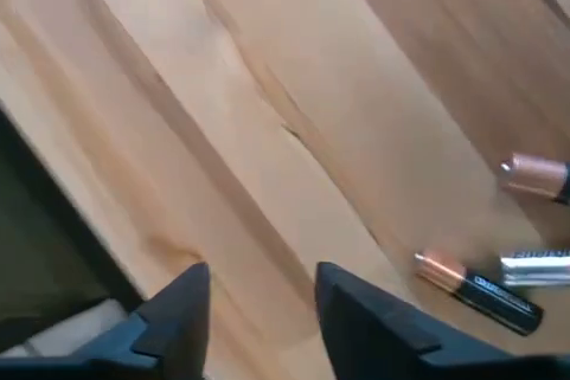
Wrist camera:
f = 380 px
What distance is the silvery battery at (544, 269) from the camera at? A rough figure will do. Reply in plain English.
The silvery battery at (544, 269) appears at a camera distance of 0.14 meters.
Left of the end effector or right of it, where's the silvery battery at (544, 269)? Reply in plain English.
Measured against the claw, the silvery battery at (544, 269) lies right.
